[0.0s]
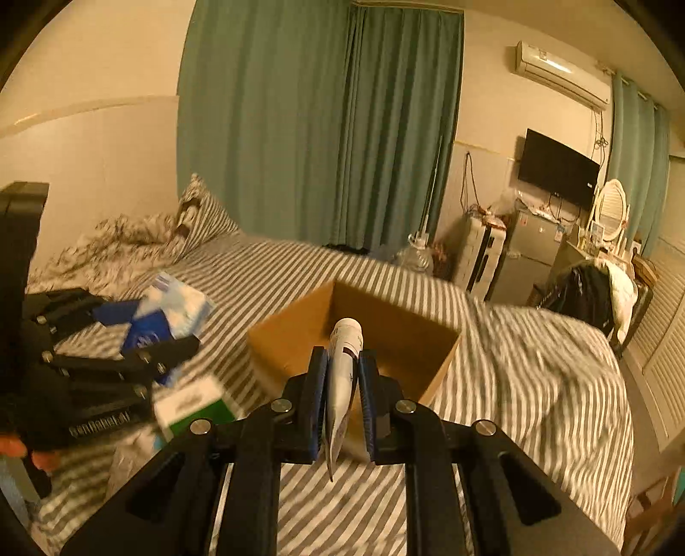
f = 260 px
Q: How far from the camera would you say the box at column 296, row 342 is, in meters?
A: about 0.40 m
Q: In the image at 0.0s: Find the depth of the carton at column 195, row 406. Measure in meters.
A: about 0.25 m
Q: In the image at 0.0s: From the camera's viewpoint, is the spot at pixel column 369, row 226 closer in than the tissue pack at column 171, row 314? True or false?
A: false
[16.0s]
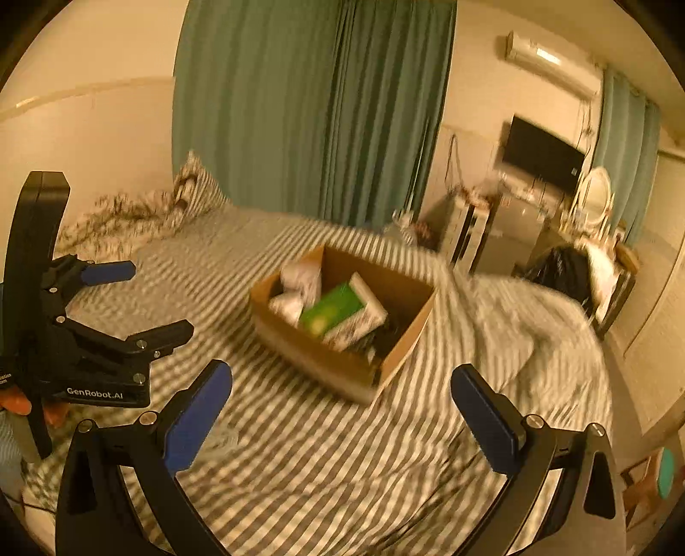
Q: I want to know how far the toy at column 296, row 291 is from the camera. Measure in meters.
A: about 0.38 m
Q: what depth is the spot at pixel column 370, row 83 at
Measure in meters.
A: about 1.73 m
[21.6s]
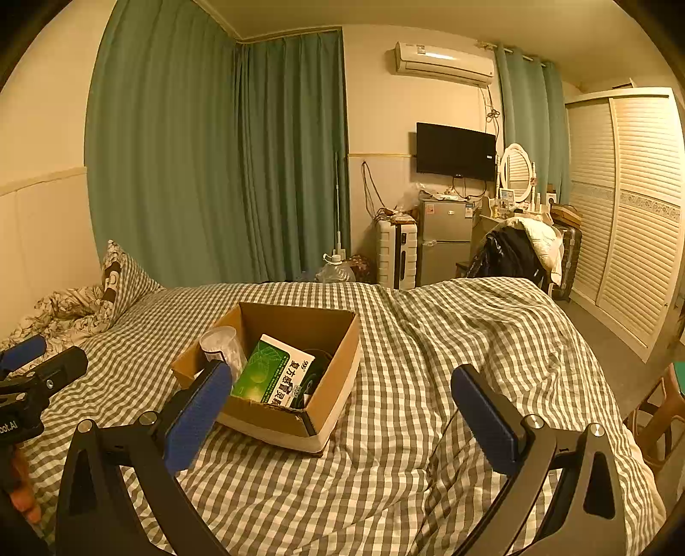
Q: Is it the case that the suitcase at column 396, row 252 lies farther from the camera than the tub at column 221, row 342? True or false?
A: true
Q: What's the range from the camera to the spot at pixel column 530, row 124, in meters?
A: about 1.61 m
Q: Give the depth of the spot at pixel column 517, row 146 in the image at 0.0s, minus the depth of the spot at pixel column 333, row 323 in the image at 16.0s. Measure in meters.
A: 1.15 m
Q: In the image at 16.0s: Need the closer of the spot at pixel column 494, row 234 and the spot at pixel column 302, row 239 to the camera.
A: the spot at pixel column 302, row 239
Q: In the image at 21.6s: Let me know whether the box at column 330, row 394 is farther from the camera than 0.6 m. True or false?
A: false
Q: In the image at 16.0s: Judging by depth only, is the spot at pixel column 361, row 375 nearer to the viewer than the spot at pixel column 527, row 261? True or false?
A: true
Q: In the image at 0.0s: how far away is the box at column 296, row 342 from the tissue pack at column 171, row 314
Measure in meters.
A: about 0.27 m
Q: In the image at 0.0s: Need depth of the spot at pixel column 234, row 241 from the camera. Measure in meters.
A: about 0.78 m
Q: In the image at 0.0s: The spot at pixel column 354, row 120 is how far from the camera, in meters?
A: about 1.90 m
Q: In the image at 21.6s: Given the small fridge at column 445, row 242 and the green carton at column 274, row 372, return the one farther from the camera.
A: the small fridge
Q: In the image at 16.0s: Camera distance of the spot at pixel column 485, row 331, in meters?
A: about 0.46 m
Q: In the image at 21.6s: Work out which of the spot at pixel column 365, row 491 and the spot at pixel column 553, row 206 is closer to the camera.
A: the spot at pixel column 365, row 491
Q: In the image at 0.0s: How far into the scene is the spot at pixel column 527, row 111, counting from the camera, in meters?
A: about 1.32 m
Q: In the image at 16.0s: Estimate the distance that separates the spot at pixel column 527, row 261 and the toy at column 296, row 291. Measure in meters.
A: about 1.92 m
